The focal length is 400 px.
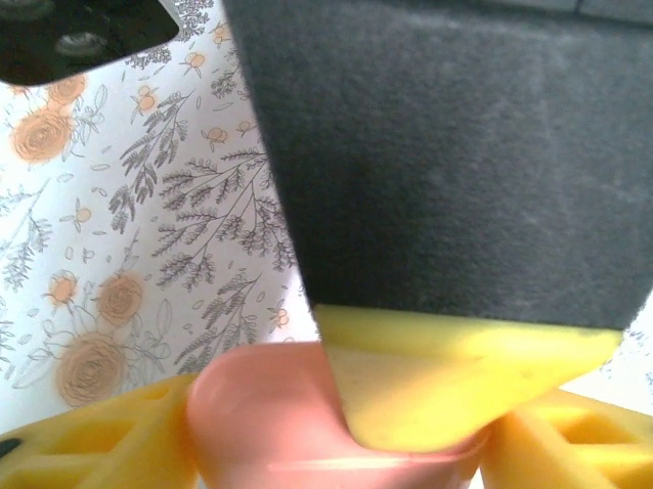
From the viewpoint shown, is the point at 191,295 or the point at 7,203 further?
the point at 7,203

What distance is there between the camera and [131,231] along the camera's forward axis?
0.817ft

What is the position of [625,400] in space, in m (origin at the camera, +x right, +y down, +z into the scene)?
(0.147, 0.077, 0.192)

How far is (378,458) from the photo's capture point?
0.068 metres

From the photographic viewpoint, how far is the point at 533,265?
0.042 meters

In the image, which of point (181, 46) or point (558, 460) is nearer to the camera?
point (558, 460)

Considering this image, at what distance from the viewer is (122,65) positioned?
29.5cm

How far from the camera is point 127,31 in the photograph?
0.085 m

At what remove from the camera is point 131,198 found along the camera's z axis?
0.842 ft

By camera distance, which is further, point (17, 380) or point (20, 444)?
point (17, 380)

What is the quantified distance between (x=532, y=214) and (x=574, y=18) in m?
0.018

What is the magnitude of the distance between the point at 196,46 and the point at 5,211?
173mm

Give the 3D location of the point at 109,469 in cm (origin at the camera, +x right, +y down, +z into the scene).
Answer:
(-3.0, 3.1, 5.4)

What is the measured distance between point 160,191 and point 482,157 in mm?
251

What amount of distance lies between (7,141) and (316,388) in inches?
12.76

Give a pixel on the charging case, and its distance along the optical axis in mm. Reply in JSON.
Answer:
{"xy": [256, 419], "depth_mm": 67}

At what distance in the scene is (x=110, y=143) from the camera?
0.272m

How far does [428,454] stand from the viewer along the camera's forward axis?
69 millimetres
